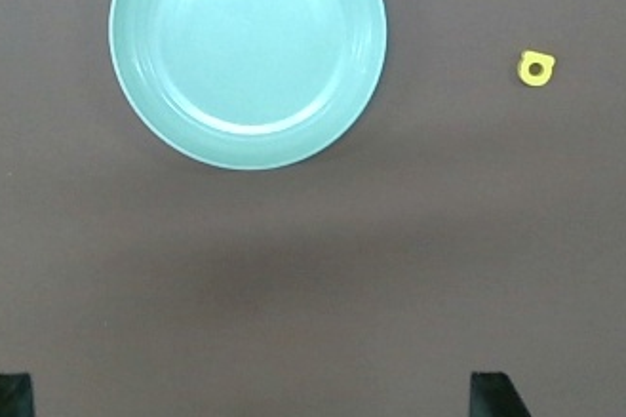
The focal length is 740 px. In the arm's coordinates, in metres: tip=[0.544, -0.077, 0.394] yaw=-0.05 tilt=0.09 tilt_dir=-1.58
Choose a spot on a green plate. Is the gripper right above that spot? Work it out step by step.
Green plate: at (248, 31)
Spot straight below the gripper: (285, 97)
Error right in the image ≈ -0.027 m
Error up in the image ≈ 0.050 m
Image right, in the arm's axes = (cos(yaw), sin(yaw)) = (cos(-0.05), sin(-0.05)) = (0.999, -0.050)
Image up, in the arm's axes = (-sin(yaw), cos(yaw)) = (0.050, 0.999)
Move = error right × image right + error up × image up = -0.027 × (0.999, -0.050) + 0.050 × (0.050, 0.999) = (-0.024, 0.051) m
Goal = tip + move = (0.544, -0.077) + (-0.024, 0.051) = (0.520, -0.026) m
Length of the move = √((-0.024)² + 0.051²) = 0.056 m
Lined up (within 0.02 m)? 0.056 ≥ 0.02, so no
